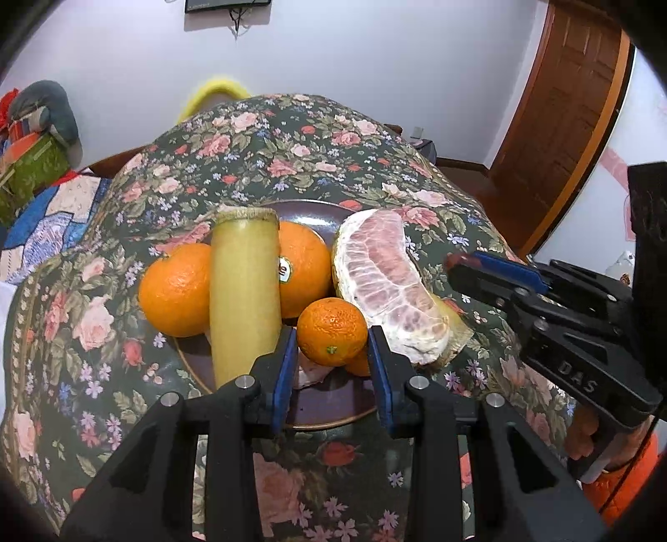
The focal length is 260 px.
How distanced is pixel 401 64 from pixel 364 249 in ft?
5.04

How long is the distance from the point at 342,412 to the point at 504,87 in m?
2.27

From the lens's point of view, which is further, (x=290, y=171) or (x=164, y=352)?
(x=290, y=171)

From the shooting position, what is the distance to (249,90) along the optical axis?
3.349ft

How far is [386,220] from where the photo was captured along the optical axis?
0.561ft

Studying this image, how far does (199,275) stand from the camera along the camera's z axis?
0.399ft

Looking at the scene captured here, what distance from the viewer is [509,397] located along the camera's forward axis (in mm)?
147

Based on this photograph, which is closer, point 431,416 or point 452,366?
point 431,416

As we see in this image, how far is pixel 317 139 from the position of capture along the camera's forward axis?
1.452ft

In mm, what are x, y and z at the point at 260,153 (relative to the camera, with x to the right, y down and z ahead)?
(-119, -187, 376)

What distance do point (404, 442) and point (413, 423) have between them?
93 mm

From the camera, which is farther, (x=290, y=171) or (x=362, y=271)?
(x=290, y=171)

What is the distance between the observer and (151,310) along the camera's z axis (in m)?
0.11

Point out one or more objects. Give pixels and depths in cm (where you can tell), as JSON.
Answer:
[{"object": "wooden door", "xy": [562, 116]}, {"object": "small mandarin", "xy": [332, 331], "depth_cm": 10.6}, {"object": "small dark red fruit", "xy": [458, 260], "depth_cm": 13.8}, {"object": "dark plate", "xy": [333, 406], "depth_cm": 13.8}, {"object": "peeled pomelo wedge", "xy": [387, 283], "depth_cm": 14.0}]

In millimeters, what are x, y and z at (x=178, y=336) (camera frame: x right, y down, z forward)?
(-90, 39, 124)

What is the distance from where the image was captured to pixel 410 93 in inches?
49.80

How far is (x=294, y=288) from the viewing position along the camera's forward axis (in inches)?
5.66

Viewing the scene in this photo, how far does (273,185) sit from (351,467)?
0.34 metres
